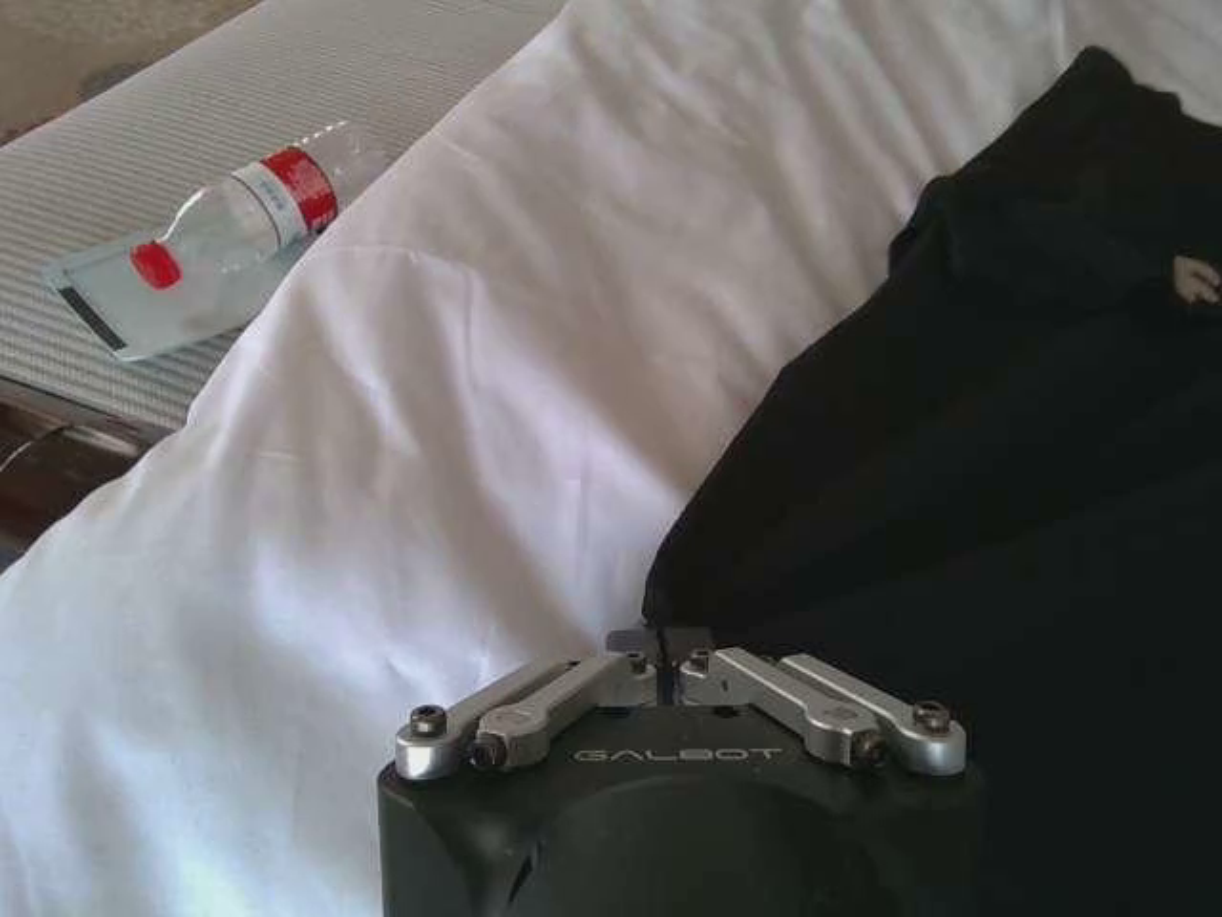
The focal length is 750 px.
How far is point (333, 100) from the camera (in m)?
0.767
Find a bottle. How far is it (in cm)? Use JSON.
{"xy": [277, 201], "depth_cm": 56.7}
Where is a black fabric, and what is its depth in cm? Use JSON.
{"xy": [965, 505], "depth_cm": 31.0}
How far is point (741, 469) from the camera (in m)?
0.296
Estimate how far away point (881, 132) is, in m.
0.499
